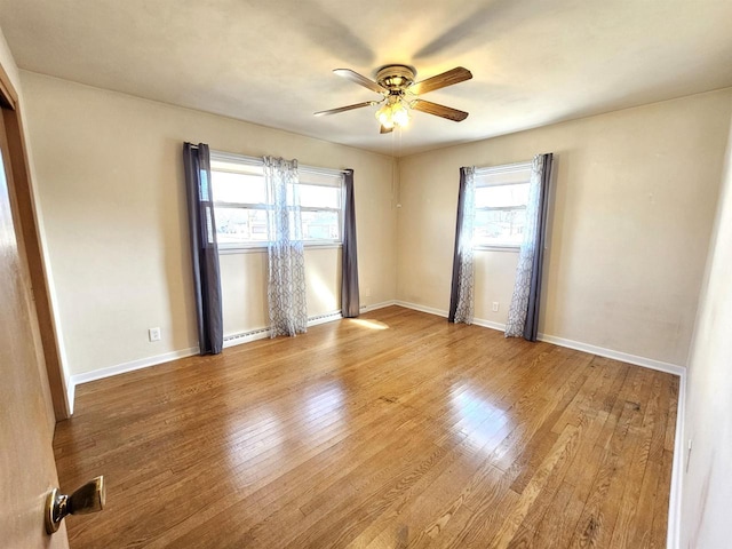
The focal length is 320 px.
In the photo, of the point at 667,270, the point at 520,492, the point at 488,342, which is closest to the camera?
the point at 520,492

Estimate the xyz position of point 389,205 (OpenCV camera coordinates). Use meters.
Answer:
(0.37, -1.09, 5.09)

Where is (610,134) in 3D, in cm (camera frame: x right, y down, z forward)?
(235, -135, 310)

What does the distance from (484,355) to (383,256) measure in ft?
7.67

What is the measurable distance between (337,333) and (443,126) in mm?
2678

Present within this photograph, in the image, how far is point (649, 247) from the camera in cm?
298

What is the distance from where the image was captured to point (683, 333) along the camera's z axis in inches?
113

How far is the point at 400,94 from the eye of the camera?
2273 millimetres

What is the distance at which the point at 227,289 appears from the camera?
351 cm

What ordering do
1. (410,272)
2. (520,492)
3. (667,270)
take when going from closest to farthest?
(520,492) < (667,270) < (410,272)

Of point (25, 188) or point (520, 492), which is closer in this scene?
point (520, 492)

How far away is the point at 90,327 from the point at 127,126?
5.72 ft

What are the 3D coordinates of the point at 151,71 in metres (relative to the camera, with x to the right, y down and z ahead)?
(-1.54, -1.46, 2.32)

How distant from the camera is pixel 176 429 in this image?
2135mm

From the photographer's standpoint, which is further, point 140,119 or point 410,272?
point 410,272

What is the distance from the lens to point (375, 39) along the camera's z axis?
1.92 m

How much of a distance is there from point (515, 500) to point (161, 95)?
3.80 metres

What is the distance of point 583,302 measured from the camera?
342cm

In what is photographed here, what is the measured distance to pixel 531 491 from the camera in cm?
166

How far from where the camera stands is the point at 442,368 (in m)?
3.03

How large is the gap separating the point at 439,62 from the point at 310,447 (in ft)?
8.66

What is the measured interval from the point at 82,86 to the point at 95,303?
1.74 meters

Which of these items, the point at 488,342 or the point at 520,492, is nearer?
the point at 520,492
